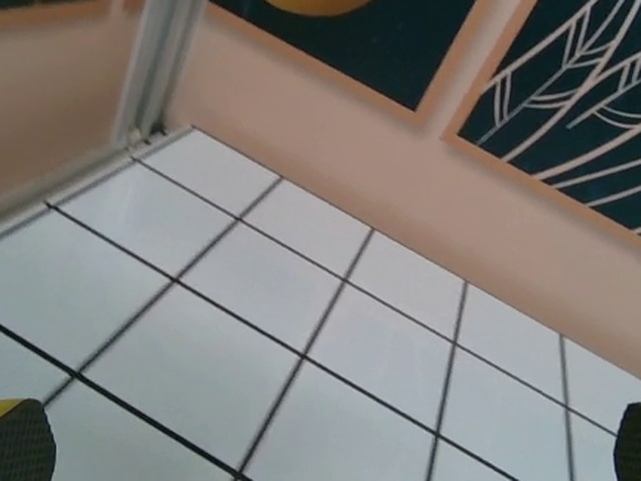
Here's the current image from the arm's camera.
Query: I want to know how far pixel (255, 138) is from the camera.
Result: Estimated at 571 millimeters.
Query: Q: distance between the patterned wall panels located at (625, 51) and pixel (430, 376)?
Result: Looks like 292 millimeters.
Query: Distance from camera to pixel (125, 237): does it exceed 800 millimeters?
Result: no
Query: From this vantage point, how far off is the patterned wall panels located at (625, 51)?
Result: Close to 443 millimeters.
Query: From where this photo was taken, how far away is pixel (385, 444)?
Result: The depth is 360 millimeters.
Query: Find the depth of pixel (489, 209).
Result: It's 533 millimeters away.
